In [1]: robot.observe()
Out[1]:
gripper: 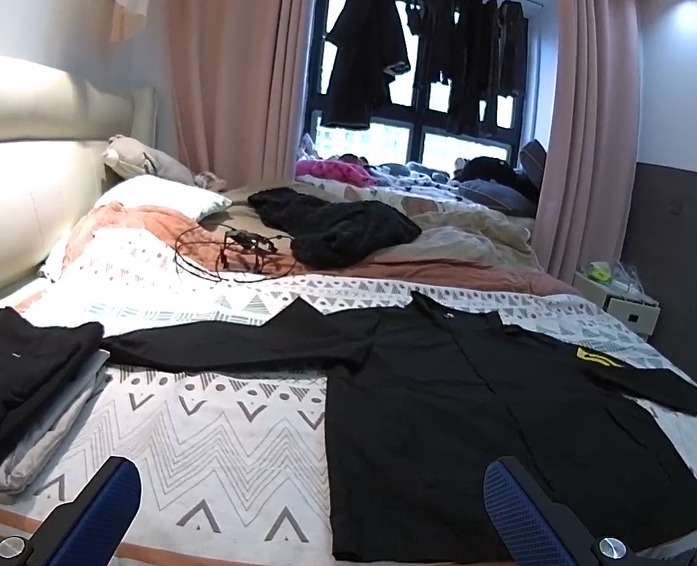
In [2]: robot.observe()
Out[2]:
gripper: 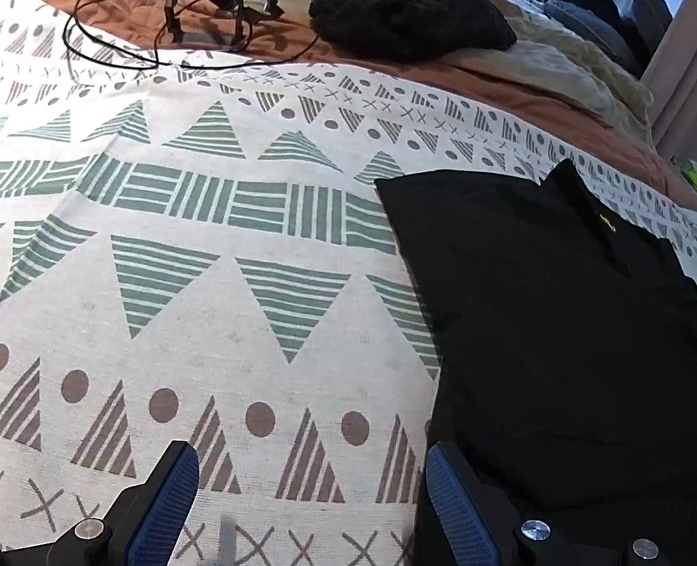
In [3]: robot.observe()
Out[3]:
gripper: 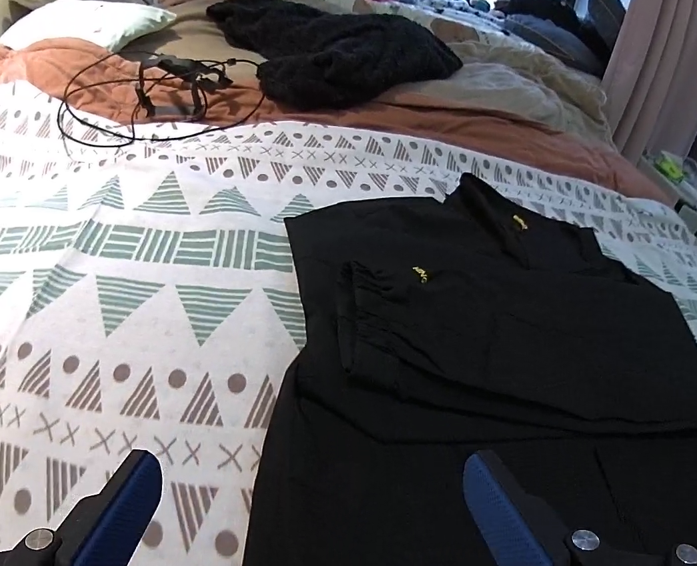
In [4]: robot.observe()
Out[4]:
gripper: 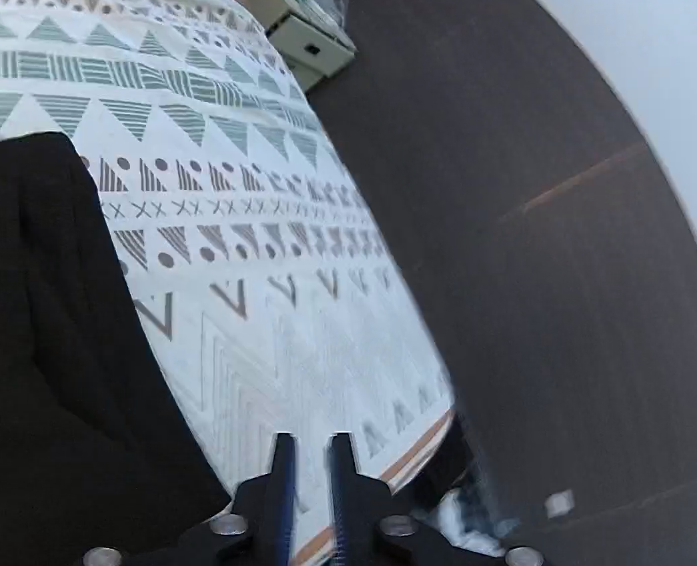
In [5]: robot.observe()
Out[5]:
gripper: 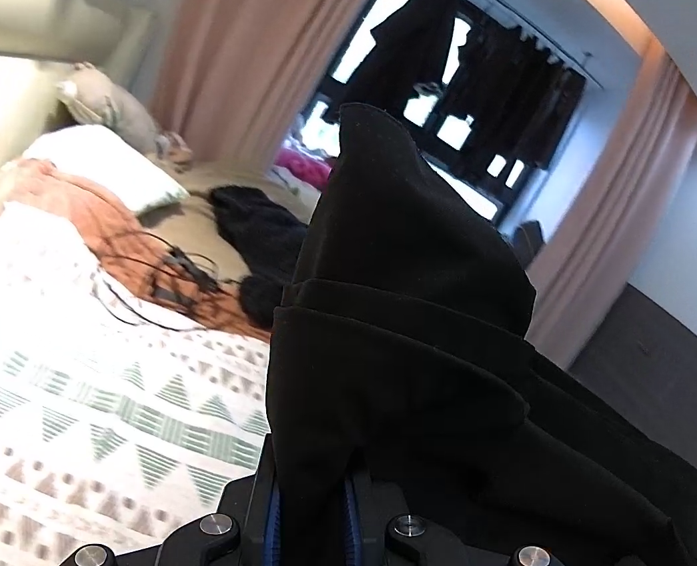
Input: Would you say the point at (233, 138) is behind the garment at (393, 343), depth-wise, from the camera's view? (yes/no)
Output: Yes
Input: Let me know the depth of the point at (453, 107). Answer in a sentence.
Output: I'd say 2.312 meters.
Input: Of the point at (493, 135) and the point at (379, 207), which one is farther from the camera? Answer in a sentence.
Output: The point at (493, 135) sits farther back.
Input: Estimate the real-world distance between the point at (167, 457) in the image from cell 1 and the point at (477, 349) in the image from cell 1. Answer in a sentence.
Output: It comes to 0.623 meters.
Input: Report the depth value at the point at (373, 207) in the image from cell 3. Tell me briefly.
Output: Depth: 0.476 meters.
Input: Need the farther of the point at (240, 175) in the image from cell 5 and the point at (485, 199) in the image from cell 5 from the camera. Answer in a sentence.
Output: I'd go with the point at (485, 199) in the image from cell 5.
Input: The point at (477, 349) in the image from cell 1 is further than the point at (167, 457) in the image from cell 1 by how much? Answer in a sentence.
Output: The gap is 0.410 meters.
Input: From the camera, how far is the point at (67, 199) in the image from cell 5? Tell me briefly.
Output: Around 0.749 meters.
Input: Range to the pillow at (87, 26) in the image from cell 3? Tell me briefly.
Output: Looks like 0.607 meters.
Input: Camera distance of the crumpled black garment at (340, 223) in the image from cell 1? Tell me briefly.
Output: 1.351 meters or so.
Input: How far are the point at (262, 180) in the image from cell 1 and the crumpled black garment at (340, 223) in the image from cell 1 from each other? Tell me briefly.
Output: About 0.734 meters.
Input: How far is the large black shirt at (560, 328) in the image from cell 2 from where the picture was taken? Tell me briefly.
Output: Depth: 0.268 meters.
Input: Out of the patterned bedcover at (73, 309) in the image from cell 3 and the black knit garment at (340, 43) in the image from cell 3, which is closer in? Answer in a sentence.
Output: The patterned bedcover is closer to the camera.
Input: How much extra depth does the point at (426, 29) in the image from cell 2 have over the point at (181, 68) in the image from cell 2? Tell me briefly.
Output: Roughly 0.120 meters farther from the camera.
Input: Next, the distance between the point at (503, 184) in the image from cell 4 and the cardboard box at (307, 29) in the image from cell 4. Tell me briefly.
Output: Around 0.924 meters, point to point.
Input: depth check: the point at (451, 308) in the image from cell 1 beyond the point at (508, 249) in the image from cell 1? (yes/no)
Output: No
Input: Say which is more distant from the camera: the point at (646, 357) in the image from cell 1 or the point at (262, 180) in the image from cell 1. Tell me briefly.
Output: The point at (262, 180) in the image from cell 1.
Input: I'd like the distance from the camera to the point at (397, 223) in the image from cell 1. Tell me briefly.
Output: About 1.448 meters.
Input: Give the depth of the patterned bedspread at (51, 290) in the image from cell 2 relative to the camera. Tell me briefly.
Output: Maybe 0.186 meters.
